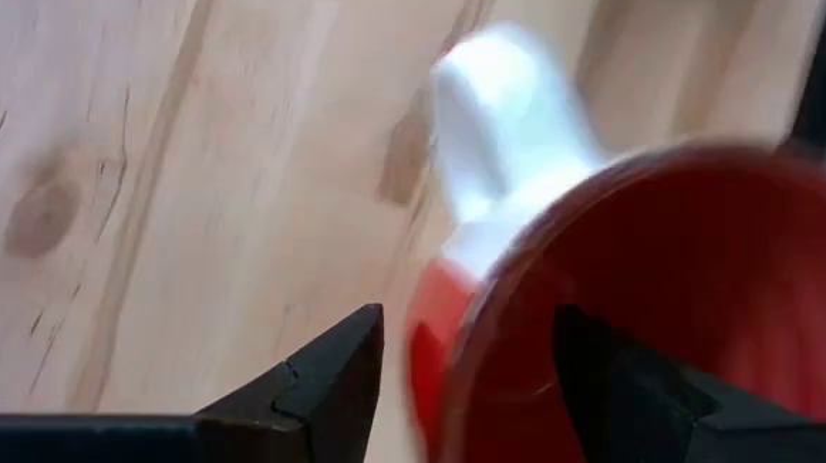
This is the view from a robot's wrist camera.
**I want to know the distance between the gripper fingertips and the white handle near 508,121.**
approximately 51 mm

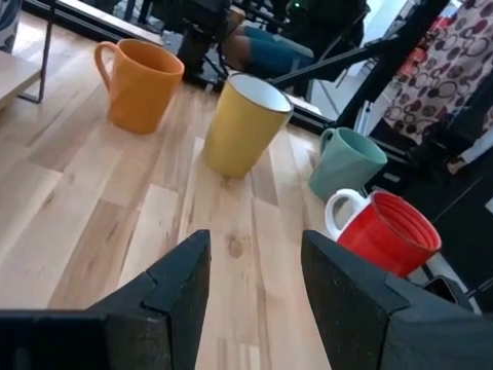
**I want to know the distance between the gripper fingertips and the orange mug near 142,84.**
approximately 351 mm

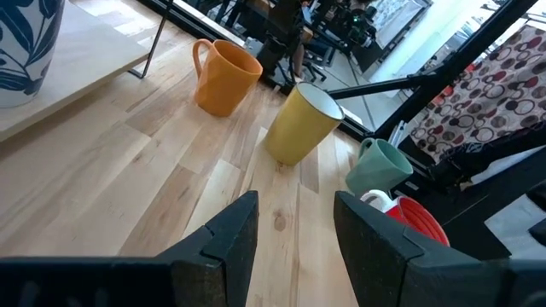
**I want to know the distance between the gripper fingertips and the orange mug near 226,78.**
approximately 347 mm

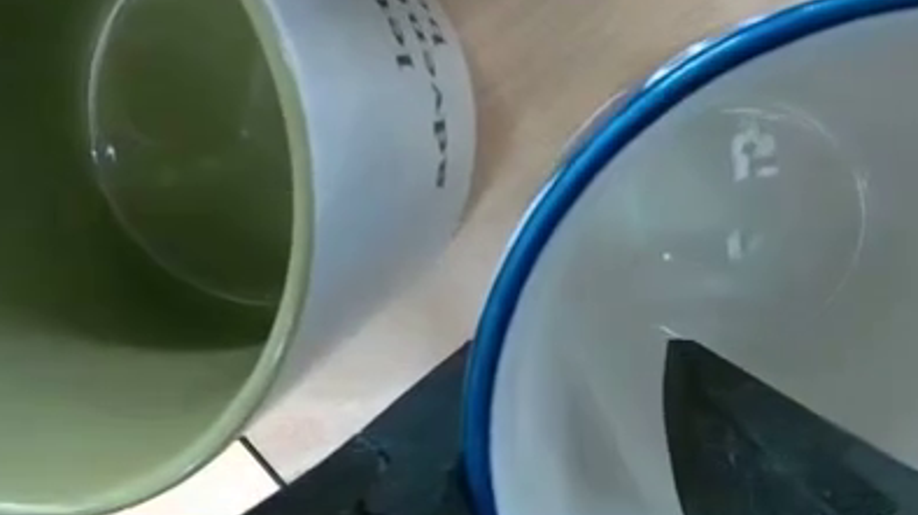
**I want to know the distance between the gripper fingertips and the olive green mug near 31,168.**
approximately 124 mm

